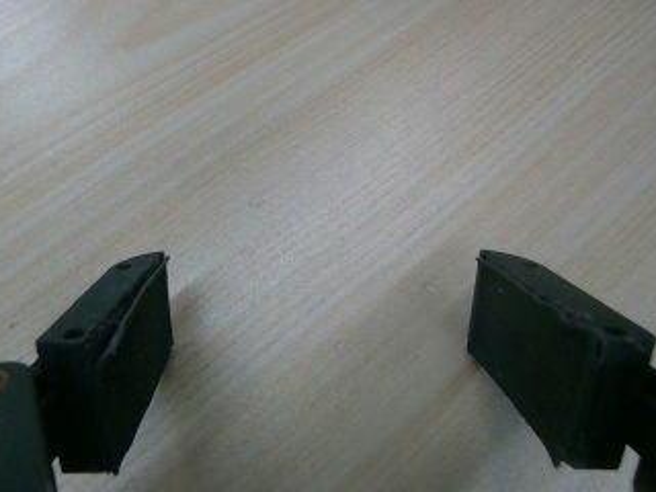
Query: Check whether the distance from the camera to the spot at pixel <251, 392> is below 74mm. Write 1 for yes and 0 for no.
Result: 0
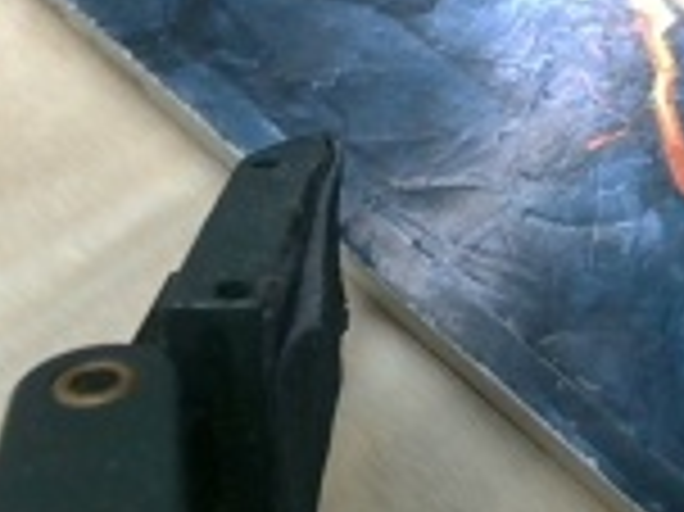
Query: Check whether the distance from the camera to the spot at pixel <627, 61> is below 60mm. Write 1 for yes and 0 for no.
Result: 0
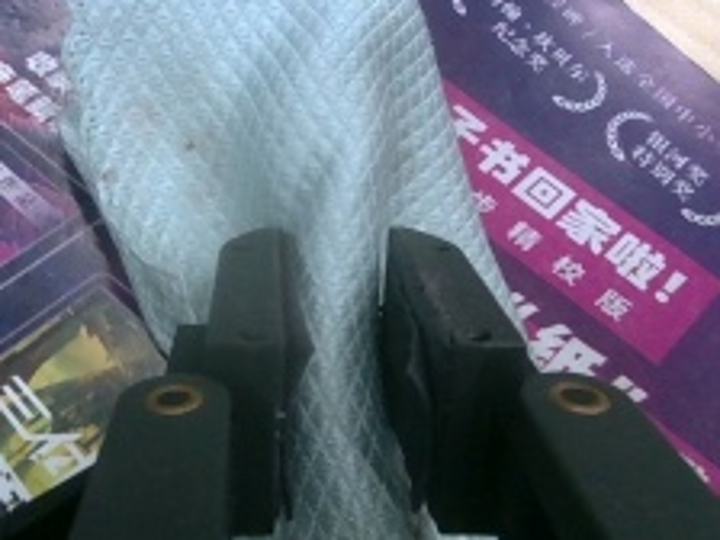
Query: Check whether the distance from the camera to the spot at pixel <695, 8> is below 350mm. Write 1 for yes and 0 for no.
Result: 1
